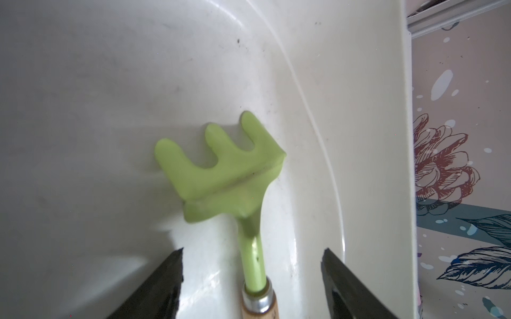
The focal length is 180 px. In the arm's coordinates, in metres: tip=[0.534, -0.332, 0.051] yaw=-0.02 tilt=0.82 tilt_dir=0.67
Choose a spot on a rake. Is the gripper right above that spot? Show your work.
Rake: at (221, 171)
Where the gripper would land: (245, 252)
Gap right in the image ≈ -0.017 m
Gap up in the image ≈ 0.043 m
Image right, in the arm's axes = (cos(yaw), sin(yaw)) = (cos(-0.02), sin(-0.02)) = (1.000, -0.020)
Image up, in the arm's axes = (-sin(yaw), cos(yaw)) = (0.020, 1.000)
Move = gap right × image right + gap up × image up = -0.017 × (1.000, -0.020) + 0.043 × (0.020, 1.000) = (-0.016, 0.043) m
Target = tip + move = (0.534, -0.332) + (-0.016, 0.043) = (0.518, -0.289) m
Distance to move = √((-0.016)² + 0.043²) = 0.046 m
Lined up (within 0.02 m)? 0.046 ≥ 0.02, so no
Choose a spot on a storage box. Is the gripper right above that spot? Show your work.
Storage box: at (345, 110)
Where the gripper would land: (245, 252)
Gap right in the image ≈ 0.052 m
Gap up in the image ≈ 0.075 m
Image right, in the arm's axes = (cos(yaw), sin(yaw)) = (cos(-0.02), sin(-0.02)) = (1.000, -0.020)
Image up, in the arm's axes = (-sin(yaw), cos(yaw)) = (0.020, 1.000)
Move = gap right × image right + gap up × image up = 0.052 × (1.000, -0.020) + 0.075 × (0.020, 1.000) = (0.053, 0.074) m
Target = tip + move = (0.534, -0.332) + (0.053, 0.074) = (0.587, -0.258) m
Distance to move = √(0.053² + 0.074²) = 0.091 m
Lined up (within 0.02 m)? 0.091 ≥ 0.02, so no
